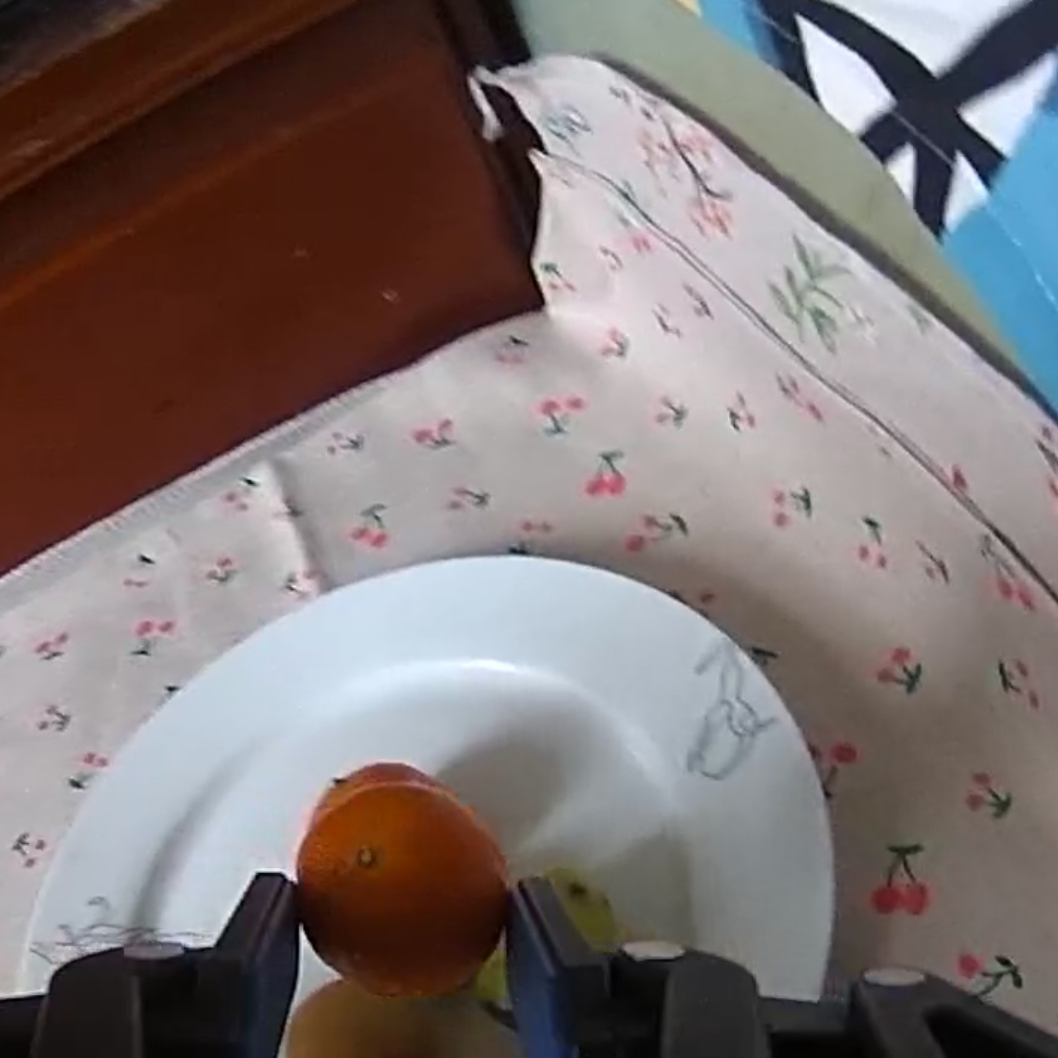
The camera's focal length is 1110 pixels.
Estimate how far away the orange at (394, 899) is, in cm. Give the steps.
Real span ≈ 2.9 cm
Edges: (351, 980), (452, 792)
Span in the image = √((452 - 351)² + (980 - 792)²) = 213 px
Distance from the camera = focal length · real span / span in the image = 1110 · 2.9 / 213 = 15.1 cm
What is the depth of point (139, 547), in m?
0.396
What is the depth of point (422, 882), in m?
0.140
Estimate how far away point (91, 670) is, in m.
0.365
